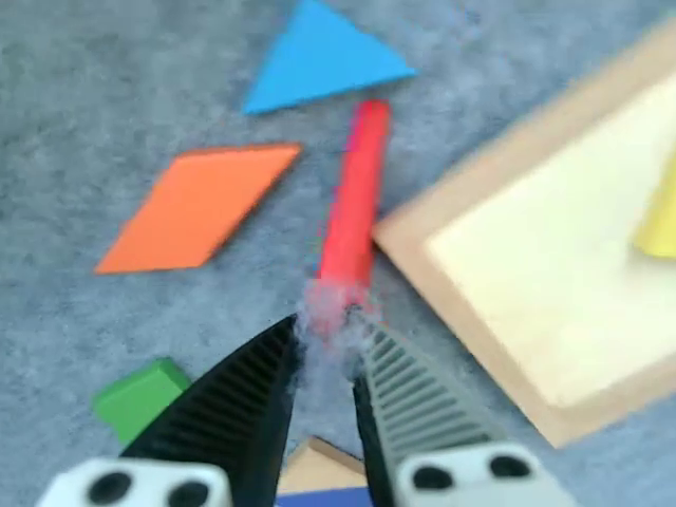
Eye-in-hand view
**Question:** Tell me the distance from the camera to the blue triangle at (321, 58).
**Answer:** 0.118m

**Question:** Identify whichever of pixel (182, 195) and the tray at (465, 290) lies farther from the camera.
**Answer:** The tray at (465, 290)

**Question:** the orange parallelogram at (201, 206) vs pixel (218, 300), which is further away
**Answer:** Pixel (218, 300)

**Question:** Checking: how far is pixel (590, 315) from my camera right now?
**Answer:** 0.163m

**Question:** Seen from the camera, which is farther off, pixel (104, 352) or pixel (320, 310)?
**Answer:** Pixel (104, 352)

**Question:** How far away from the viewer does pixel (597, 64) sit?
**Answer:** 0.127m

